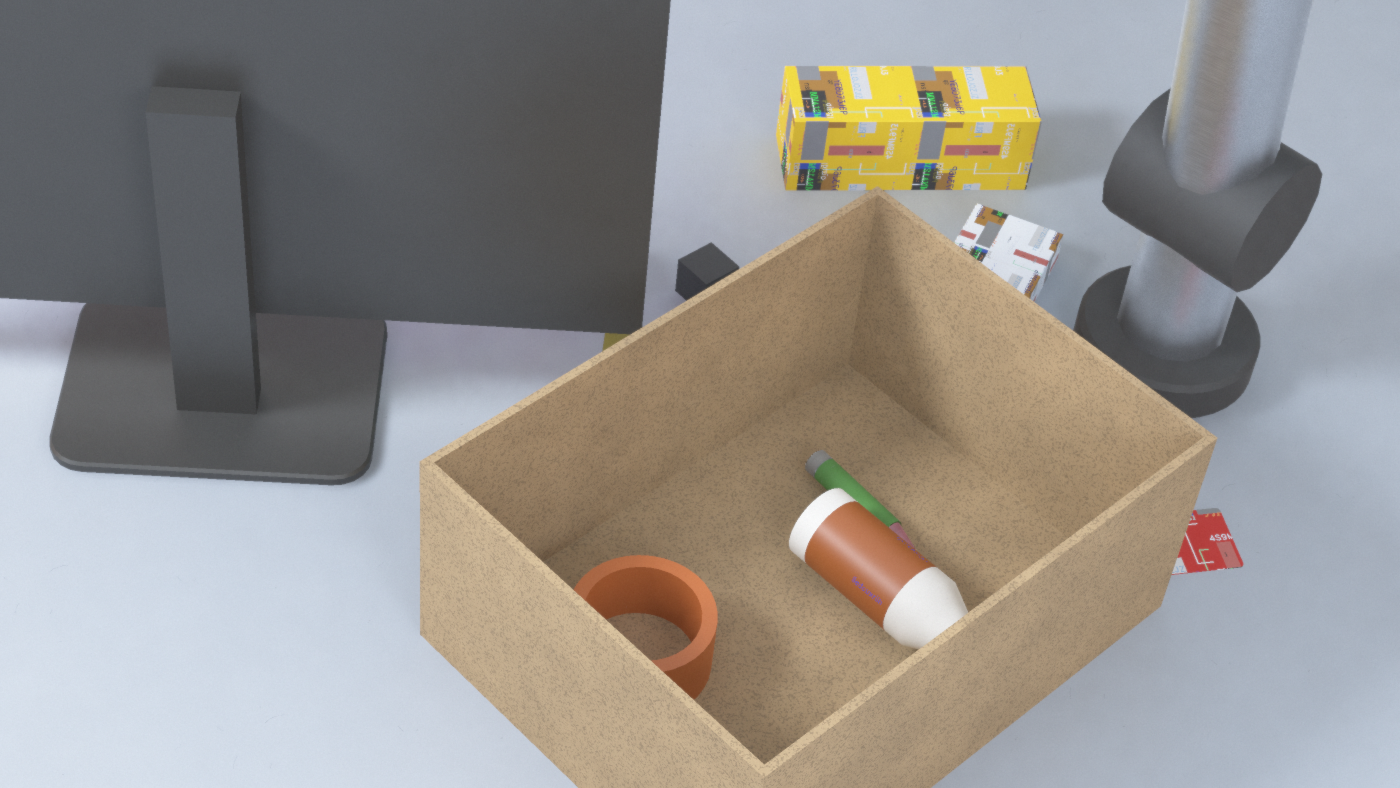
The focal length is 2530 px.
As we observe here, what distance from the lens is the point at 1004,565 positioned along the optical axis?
67.95 inches

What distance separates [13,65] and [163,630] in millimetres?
372

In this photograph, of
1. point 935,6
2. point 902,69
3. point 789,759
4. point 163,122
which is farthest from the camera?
point 935,6

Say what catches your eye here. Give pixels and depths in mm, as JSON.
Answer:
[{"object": "box", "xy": [907, 127], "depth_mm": 1939}, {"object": "monitor", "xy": [311, 205], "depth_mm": 1651}]

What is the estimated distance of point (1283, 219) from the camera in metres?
1.736

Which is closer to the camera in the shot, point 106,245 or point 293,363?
point 106,245

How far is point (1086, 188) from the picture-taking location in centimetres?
200.6

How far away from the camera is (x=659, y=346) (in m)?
1.637

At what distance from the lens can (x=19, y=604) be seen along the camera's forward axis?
5.385 feet

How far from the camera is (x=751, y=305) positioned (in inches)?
66.61

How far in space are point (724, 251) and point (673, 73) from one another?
212mm

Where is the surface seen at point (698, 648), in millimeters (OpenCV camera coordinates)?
(-1, 161, 1596)

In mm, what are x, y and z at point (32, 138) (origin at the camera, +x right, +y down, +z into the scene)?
(-425, -163, 1610)

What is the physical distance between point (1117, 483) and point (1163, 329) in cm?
17.8

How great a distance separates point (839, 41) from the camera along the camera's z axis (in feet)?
6.920

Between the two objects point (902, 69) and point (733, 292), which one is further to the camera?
point (902, 69)

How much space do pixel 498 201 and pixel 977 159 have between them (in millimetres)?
477

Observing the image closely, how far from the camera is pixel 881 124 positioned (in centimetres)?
193.4
